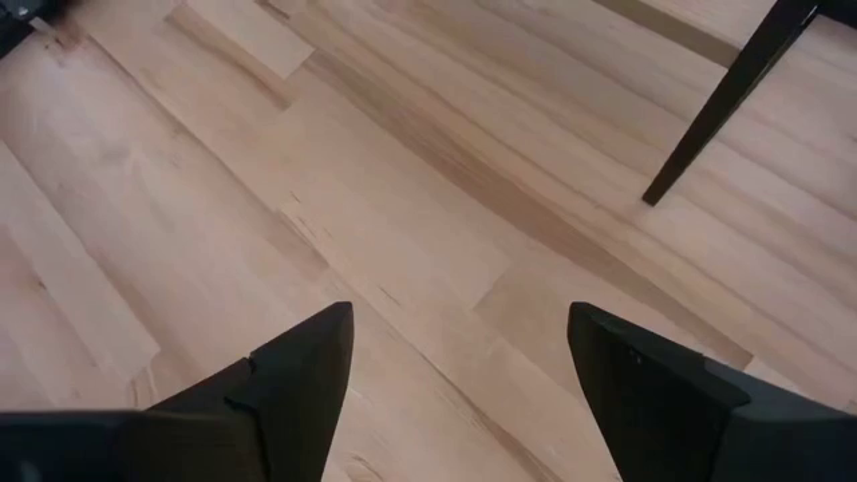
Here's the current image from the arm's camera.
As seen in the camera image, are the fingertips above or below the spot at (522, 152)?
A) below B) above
A)
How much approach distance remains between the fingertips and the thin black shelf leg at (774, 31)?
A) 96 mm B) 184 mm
A)
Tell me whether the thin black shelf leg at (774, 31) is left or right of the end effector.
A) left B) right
B)
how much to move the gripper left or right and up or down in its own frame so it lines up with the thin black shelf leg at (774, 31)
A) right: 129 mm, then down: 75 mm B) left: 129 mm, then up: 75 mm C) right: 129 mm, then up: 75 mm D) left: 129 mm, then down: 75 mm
C)
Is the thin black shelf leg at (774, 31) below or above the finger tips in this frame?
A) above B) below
A)
